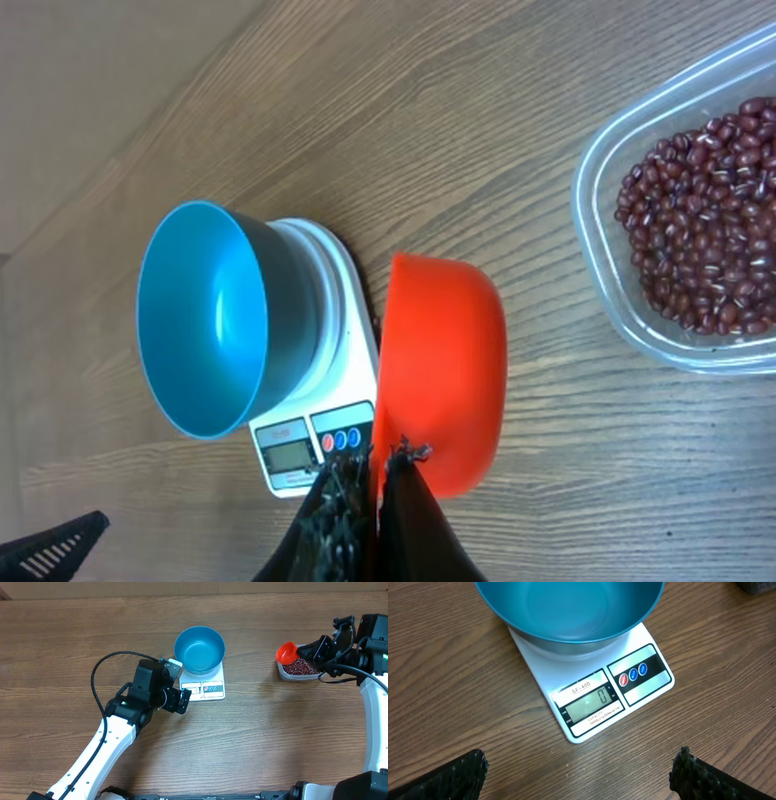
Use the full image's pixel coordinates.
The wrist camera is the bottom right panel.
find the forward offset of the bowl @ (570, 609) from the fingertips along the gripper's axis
17.4 cm from the fingertips.
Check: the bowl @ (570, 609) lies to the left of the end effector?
Yep
